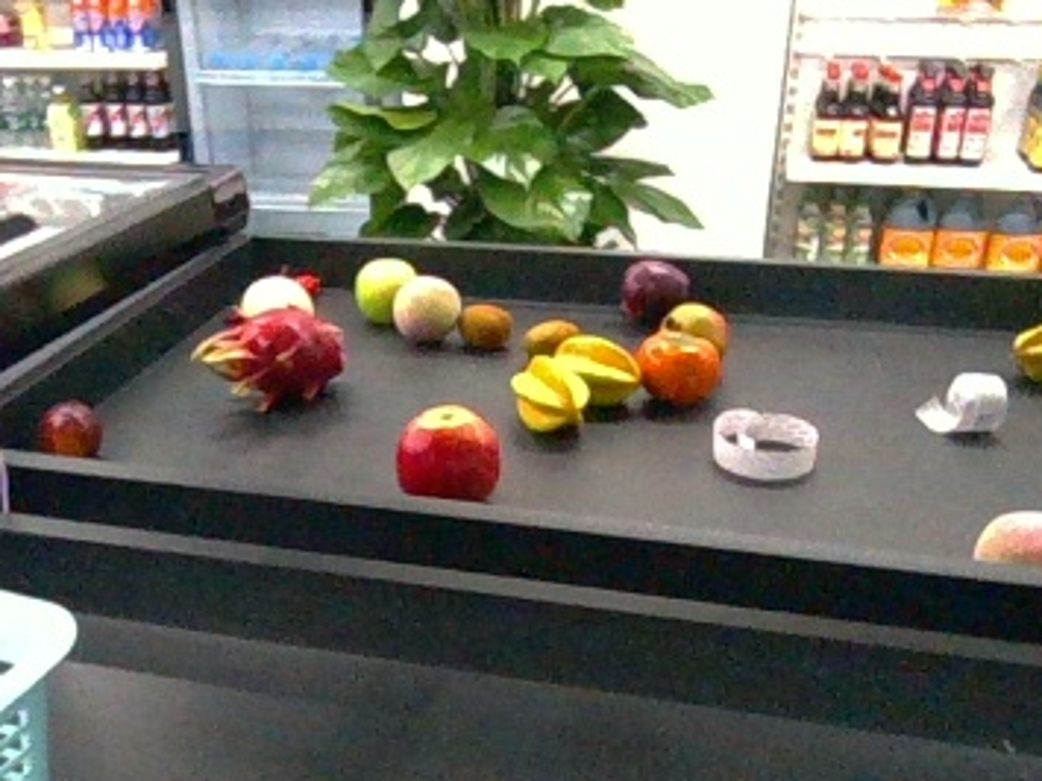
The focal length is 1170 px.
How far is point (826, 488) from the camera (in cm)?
106.6
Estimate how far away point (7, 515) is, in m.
0.923
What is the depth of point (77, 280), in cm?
129.5
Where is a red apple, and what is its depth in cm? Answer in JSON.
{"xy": [450, 444], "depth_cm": 102.2}
